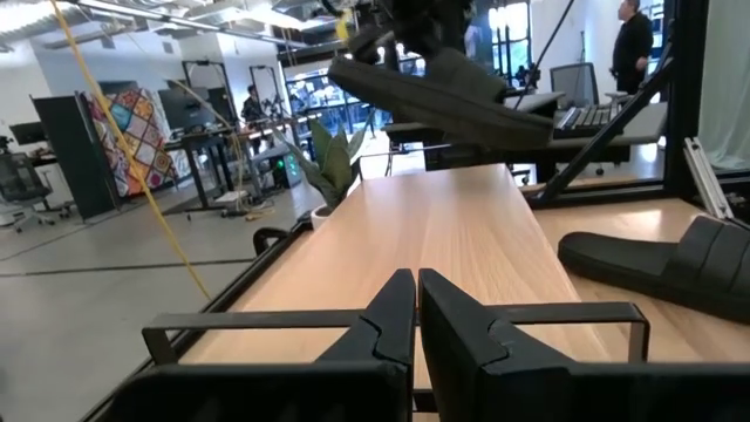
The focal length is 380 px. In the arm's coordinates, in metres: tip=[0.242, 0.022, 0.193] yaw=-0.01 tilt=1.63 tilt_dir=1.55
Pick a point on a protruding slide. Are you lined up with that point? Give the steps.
Protruding slide: at (691, 273)
Where the gripper would land if it went straight down: below the picture
Offset right in the picture ≈ 0.287 m
Offset up in the picture ≈ 0.248 m
Picture right, in the arm's axes = (cos(yaw), sin(yaw)) = (cos(-0.01), sin(-0.01)) = (1.000, -0.010)
Picture up, in the arm's axes = (-sin(yaw), cos(yaw)) = (0.010, 1.000)
Move = offset right × picture right + offset up × picture up = 0.287 × (1.000, -0.010) + 0.248 × (0.010, 1.000) = (0.289, 0.245) m
Target = tip + move = (0.242, 0.022) + (0.289, 0.245) = (0.531, 0.267) m
Length of the move = √(0.289² + 0.245²) = 0.379 m
Lined up (within 0.02 m)? 0.379 ≥ 0.02, so no
